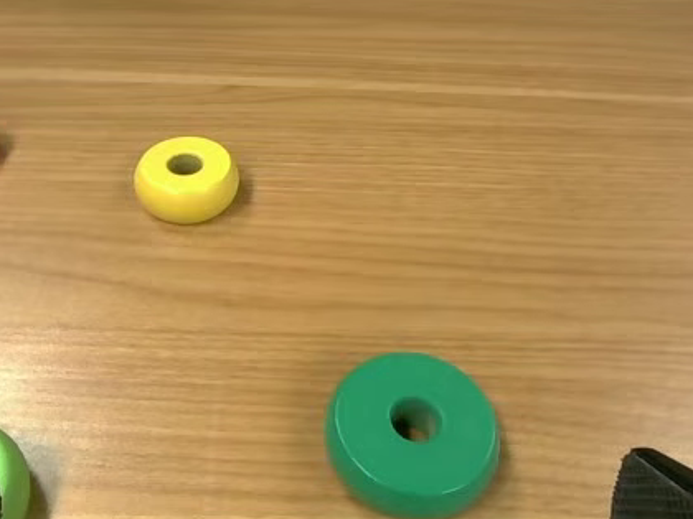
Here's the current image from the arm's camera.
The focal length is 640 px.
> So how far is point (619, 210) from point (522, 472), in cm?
About 16.2 centimetres.
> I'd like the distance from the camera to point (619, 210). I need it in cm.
It's 33.0 centimetres away.
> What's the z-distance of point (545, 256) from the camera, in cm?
30.2 centimetres or so.
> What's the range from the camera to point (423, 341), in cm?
26.1 centimetres or so.
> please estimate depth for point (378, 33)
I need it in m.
I'd say 0.442 metres.
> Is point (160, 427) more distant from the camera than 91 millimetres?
yes
